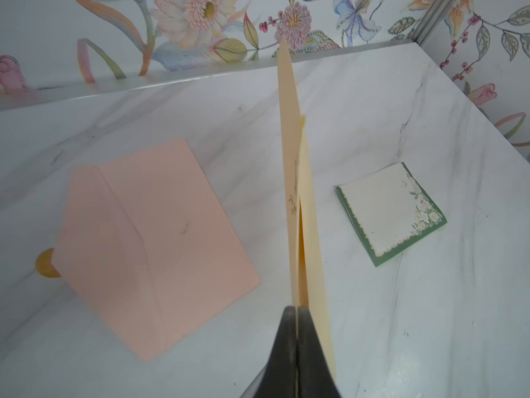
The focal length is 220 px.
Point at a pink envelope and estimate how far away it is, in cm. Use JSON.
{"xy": [148, 241], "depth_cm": 25.2}
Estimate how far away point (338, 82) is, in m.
0.478
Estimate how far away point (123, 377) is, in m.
0.202
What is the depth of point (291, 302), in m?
0.271
